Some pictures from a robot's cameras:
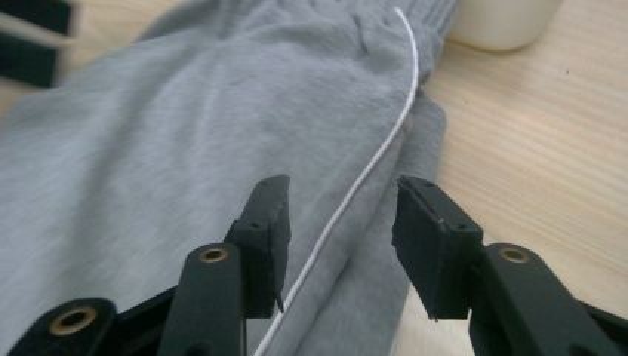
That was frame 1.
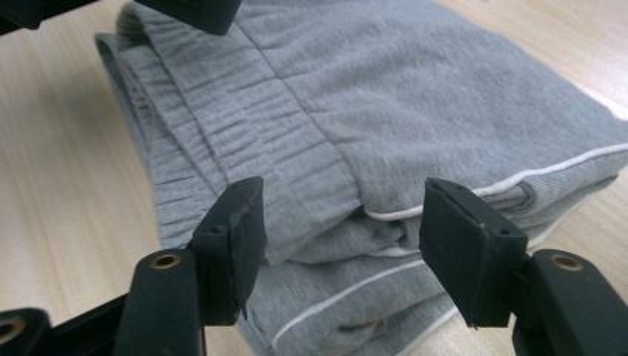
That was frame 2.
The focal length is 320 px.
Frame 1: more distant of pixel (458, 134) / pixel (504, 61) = pixel (504, 61)
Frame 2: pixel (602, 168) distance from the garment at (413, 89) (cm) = 7.7
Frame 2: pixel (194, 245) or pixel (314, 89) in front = pixel (194, 245)
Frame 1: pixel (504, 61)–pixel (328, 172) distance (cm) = 14.7
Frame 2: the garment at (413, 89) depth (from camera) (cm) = 14.6
